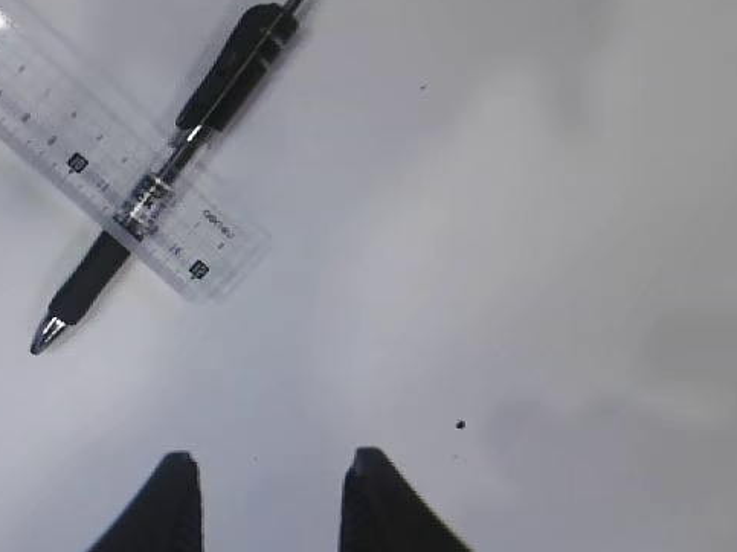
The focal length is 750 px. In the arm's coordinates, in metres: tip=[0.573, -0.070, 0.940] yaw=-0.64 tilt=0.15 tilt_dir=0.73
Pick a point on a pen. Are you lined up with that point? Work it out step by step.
Pen: pixel (266, 28)
Where the gripper would land: (247, 274)
Error right in the picture: about 0.006 m
Error up in the picture: about 0.078 m
Picture right, in the arm's axes = (cos(yaw), sin(yaw)) = (cos(-0.64), sin(-0.64)) = (0.802, -0.597)
Picture up, in the arm's axes = (-sin(yaw), cos(yaw)) = (0.597, 0.802)
Move = error right * picture right + error up * picture up = 0.006 * (0.802, -0.597) + 0.078 * (0.597, 0.802) = (0.051, 0.059) m
Goal = tip + move = (0.573, -0.070) + (0.051, 0.059) = (0.624, -0.011) m
Distance to move = sqrt(0.051^2 + 0.059^2) = 0.078 m
Lined up (within 0.02 m)? 0.078 >= 0.02, so no
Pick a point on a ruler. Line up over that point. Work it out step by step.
Ruler: pixel (5, 70)
Where the gripper would land: (247, 274)
Error right in the picture: about -0.075 m
Error up in the picture: about 0.066 m
Picture right, in the arm's axes = (cos(yaw), sin(yaw)) = (cos(-0.64), sin(-0.64)) = (0.802, -0.597)
Picture up, in the arm's axes = (-sin(yaw), cos(yaw)) = (0.597, 0.802)
Move = error right * picture right + error up * picture up = -0.075 * (0.802, -0.597) + 0.066 * (0.597, 0.802) = (-0.021, 0.098) m
Goal = tip + move = (0.573, -0.070) + (-0.021, 0.098) = (0.552, 0.028) m
Distance to move = sqrt((-0.021)^2 + 0.098^2) = 0.100 m
Lined up already (within 0.02 m)? 0.100 >= 0.02, so no
